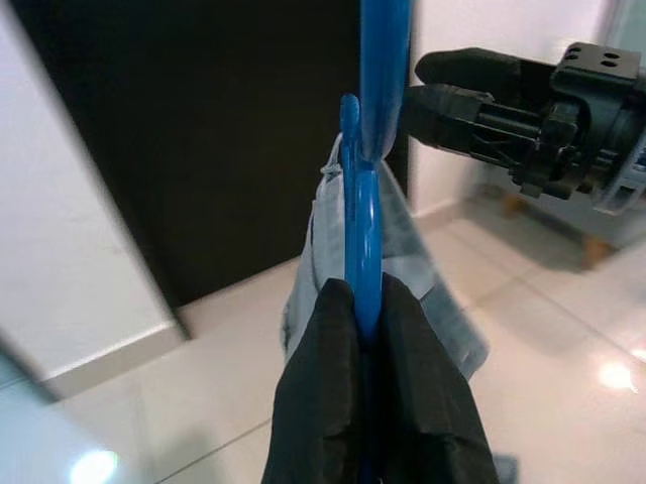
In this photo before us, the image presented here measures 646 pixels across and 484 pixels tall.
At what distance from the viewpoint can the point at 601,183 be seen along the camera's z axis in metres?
0.174

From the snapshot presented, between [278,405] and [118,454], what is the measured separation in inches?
41.01

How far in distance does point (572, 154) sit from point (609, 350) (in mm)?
1003

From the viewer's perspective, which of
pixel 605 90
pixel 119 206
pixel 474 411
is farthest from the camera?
pixel 119 206

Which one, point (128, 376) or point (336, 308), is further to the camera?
point (128, 376)

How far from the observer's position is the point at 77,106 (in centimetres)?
80.0

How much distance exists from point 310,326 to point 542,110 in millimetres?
159

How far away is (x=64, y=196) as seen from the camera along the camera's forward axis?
0.840 m

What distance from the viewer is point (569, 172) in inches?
6.93

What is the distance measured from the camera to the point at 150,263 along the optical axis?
995 millimetres

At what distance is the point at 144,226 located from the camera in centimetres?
96.2

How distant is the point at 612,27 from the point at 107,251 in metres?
1.631

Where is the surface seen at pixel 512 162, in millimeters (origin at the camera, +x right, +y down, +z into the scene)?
(84, -35, 184)

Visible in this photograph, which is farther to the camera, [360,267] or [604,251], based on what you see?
[604,251]

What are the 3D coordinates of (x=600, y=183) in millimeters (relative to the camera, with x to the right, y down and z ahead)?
(117, -25, 174)

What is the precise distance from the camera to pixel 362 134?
8.8 cm

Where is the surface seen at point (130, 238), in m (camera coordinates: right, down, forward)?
(-0.442, -0.007, 0.933)

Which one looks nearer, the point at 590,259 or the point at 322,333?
the point at 322,333

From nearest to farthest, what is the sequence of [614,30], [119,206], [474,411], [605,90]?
[474,411]
[605,90]
[119,206]
[614,30]

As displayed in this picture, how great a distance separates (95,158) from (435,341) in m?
0.934

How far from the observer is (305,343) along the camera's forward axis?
0.076 m

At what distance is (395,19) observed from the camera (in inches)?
2.65

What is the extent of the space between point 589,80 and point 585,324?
1033 mm
